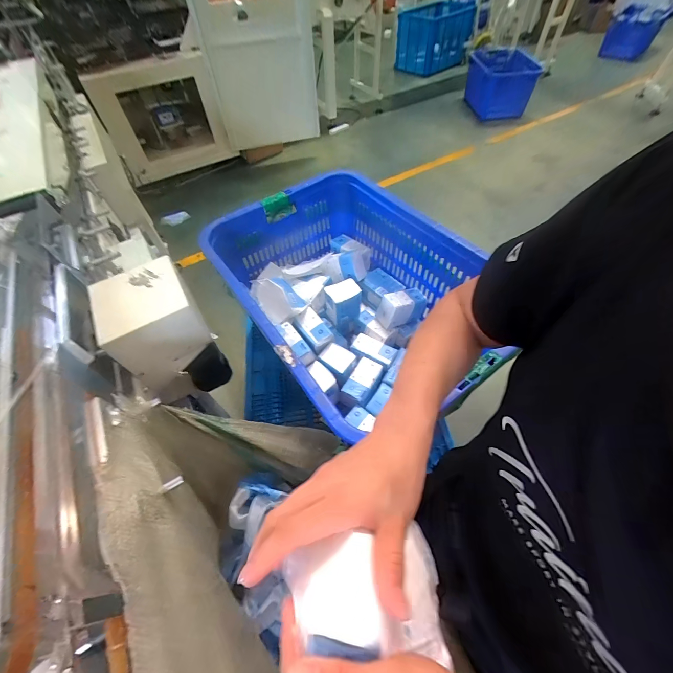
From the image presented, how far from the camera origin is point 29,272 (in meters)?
0.701

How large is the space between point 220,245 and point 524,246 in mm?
766

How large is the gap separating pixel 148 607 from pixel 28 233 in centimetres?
98.0

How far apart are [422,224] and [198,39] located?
90.95 inches

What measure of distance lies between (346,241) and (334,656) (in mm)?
977

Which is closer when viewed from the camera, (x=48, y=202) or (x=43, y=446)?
(x=43, y=446)

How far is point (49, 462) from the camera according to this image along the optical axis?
0.496 metres

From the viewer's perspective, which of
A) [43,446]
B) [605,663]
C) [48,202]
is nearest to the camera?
[605,663]

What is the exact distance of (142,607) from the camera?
1.046ft

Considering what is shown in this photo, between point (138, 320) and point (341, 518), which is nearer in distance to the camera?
point (341, 518)

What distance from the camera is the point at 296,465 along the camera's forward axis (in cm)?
57.6

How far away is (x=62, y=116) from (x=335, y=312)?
1317mm

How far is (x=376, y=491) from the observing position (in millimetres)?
226

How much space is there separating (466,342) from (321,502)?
0.222 meters

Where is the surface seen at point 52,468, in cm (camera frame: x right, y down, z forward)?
(-43.6, 20.3, 49.2)

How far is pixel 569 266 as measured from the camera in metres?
0.219

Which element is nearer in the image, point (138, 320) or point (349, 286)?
point (138, 320)

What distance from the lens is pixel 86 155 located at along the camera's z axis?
115.9cm

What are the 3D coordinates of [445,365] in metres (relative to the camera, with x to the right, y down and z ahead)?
(0.112, 0.030, 0.331)

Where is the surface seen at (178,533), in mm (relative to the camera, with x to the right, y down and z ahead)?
(-195, 242, 395)

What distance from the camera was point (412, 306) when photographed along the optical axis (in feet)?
2.920

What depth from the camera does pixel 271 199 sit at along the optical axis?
852 millimetres

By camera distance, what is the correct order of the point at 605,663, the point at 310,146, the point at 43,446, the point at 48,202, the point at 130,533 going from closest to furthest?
1. the point at 605,663
2. the point at 130,533
3. the point at 43,446
4. the point at 48,202
5. the point at 310,146
